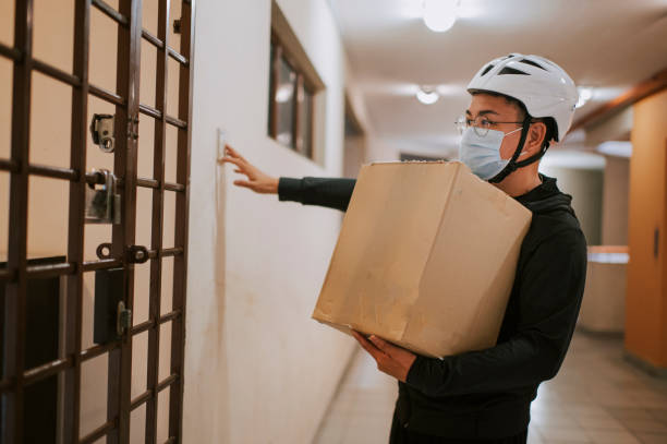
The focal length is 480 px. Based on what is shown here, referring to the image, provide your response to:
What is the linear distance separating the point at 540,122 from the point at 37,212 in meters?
1.20

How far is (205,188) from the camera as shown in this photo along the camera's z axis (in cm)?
130

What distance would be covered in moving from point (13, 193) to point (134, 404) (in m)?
0.48

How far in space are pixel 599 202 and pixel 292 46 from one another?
10.1m

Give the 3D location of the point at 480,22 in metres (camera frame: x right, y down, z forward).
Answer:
(0.99, -1.34, 3.26)

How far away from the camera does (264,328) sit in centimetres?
187

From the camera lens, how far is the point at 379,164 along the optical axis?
3.31 ft

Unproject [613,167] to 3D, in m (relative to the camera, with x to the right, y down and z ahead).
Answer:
(4.41, -0.86, 7.64)

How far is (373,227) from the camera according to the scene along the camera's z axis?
99 centimetres

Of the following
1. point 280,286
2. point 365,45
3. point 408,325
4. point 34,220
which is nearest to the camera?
point 408,325

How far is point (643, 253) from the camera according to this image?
4570 mm

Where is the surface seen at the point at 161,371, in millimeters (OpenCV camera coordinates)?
(-452, 393, 1274)

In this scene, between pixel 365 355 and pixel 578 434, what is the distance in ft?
7.39

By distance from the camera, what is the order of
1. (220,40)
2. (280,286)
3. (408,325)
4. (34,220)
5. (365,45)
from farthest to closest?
1. (365,45)
2. (280,286)
3. (220,40)
4. (34,220)
5. (408,325)

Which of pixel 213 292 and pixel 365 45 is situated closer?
pixel 213 292

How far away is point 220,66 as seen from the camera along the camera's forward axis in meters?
1.37

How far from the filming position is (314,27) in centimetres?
267

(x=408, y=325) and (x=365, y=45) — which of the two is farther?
(x=365, y=45)

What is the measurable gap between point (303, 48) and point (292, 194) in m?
1.32

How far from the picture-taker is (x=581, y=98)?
4.66 m

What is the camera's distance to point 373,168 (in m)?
1.02

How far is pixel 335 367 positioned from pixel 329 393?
319mm

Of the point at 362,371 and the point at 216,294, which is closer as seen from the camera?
the point at 216,294
